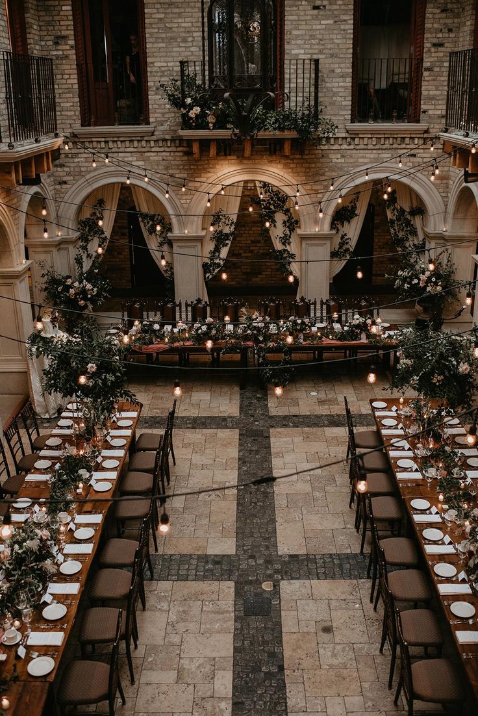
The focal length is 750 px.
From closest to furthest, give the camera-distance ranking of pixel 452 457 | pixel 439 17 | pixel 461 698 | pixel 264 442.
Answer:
pixel 461 698
pixel 452 457
pixel 264 442
pixel 439 17

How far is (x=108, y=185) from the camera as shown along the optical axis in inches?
587

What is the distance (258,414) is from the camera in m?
12.2

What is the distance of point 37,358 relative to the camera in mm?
11781

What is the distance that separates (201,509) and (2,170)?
17.9 feet

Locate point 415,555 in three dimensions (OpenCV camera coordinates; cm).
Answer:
(181, 203, 772)

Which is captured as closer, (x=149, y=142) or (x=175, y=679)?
(x=175, y=679)

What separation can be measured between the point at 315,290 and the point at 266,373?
296 centimetres

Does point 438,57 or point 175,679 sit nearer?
point 175,679

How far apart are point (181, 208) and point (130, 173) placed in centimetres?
114

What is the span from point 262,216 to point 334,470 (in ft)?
22.7

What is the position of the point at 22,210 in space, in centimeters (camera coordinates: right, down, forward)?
(-343, -233, 1191)

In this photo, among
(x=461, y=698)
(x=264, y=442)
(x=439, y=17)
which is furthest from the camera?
(x=439, y=17)

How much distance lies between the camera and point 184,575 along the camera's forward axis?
27.2ft

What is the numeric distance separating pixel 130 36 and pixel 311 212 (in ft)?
15.4

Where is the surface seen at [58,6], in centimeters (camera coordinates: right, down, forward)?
(-318, -621, 1328)

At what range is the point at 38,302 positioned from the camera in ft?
46.1

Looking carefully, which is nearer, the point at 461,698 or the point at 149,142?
the point at 461,698

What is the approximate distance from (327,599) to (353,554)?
2.86ft

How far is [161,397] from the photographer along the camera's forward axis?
1288 cm

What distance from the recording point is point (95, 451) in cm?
890

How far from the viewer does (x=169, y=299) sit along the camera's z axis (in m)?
14.8

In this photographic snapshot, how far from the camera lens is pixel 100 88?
13.9 m
